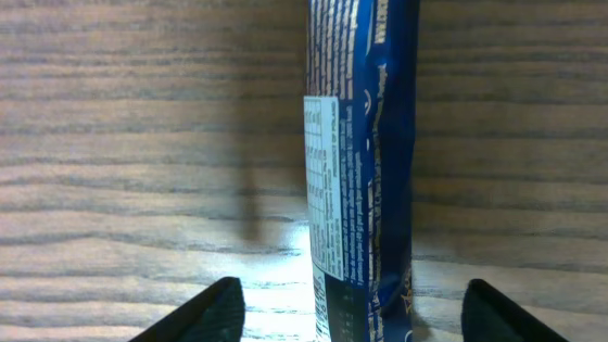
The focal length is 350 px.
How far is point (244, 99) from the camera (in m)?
0.102
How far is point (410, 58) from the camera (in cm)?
8.0
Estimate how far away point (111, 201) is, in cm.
11.2
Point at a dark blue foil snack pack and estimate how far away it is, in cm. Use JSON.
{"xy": [363, 7], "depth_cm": 6.7}
